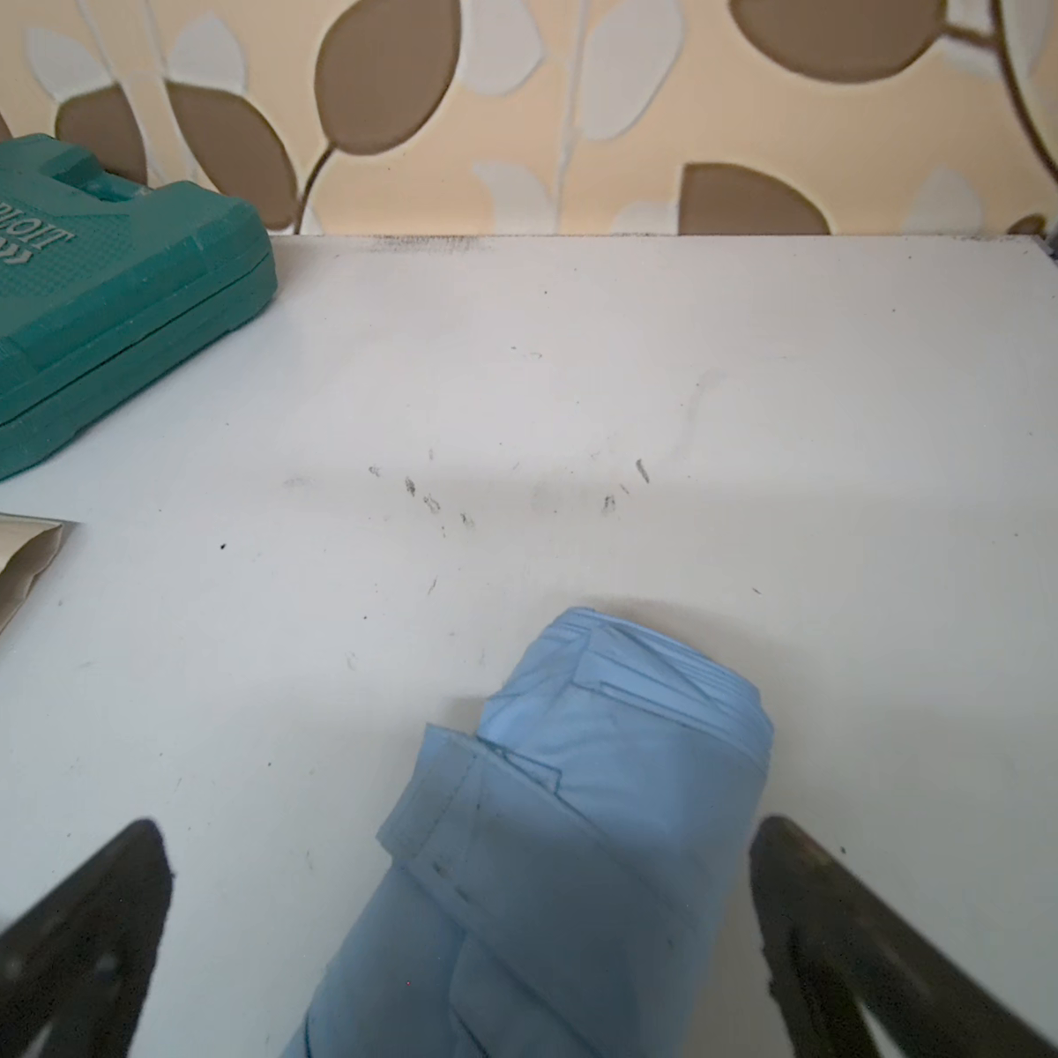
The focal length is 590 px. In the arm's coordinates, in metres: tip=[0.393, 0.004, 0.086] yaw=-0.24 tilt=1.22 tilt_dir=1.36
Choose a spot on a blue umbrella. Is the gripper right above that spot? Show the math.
Blue umbrella: at (582, 826)
Going straight down, the gripper lands at: (468, 909)
Error right in the image ≈ 0.025 m
Error up in the image ≈ 0.014 m
Image right, in the arm's axes = (cos(yaw), sin(yaw)) = (cos(-0.24), sin(-0.24)) = (0.971, -0.238)
Image up, in the arm's axes = (-sin(yaw), cos(yaw)) = (0.238, 0.971)
Move = error right × image right + error up × image up = 0.025 × (0.971, -0.238) + 0.014 × (0.238, 0.971) = (0.028, 0.008) m
New position = tip + move = (0.393, 0.004) + (0.028, 0.008) = (0.421, 0.012) m
Distance to move = √(0.028² + 0.008²) = 0.029 m
Lined up (within 0.02 m)? 0.029 ≥ 0.02, so no
